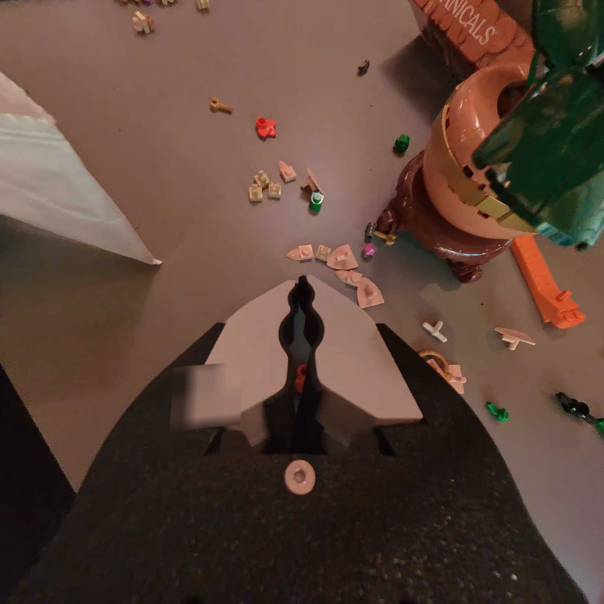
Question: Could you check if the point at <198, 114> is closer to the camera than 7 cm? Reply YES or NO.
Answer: NO

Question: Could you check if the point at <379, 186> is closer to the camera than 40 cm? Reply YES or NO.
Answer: YES

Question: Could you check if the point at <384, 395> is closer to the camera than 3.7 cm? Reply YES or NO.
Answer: NO

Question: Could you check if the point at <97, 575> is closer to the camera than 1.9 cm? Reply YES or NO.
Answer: NO

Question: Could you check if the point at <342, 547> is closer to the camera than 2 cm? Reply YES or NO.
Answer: NO

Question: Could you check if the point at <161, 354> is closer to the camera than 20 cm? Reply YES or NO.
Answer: YES

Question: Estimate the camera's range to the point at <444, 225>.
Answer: The camera is separated from the point at <444, 225> by 14.4 cm.

